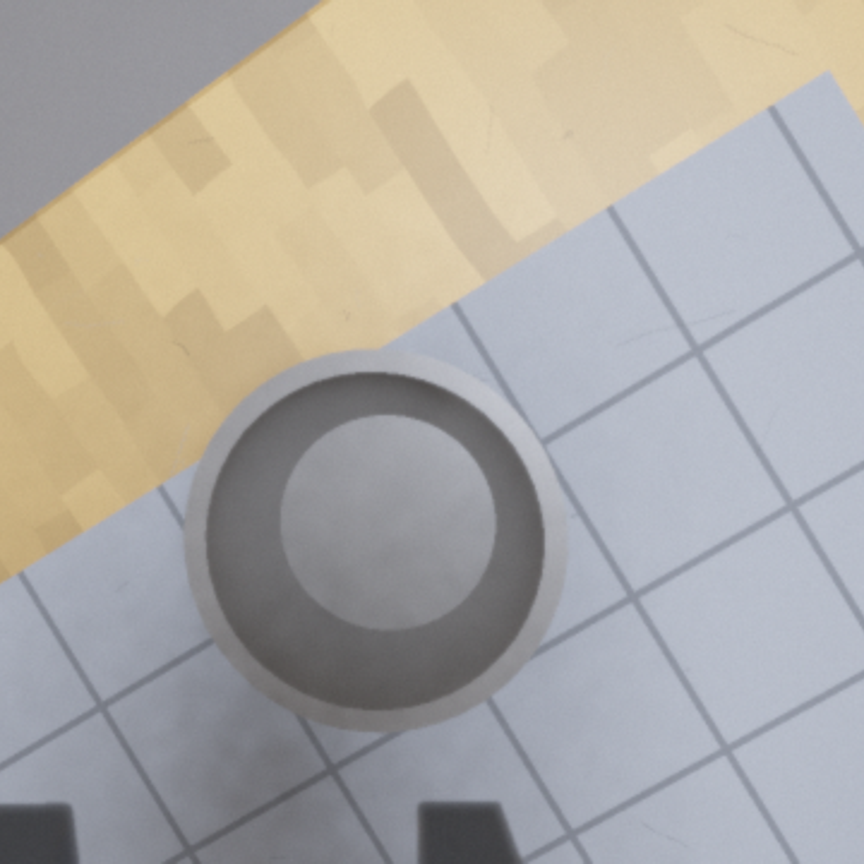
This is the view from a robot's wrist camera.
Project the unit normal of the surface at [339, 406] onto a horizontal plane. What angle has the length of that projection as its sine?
Around 63 degrees.
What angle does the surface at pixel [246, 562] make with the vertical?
Around 22 degrees.
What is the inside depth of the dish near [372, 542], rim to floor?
Around 3.1 centimeters.
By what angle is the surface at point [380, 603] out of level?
Around 0 degrees.
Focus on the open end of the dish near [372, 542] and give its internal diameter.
Around 7.4 centimeters.
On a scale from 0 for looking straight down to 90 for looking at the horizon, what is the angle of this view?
Around 5 degrees.
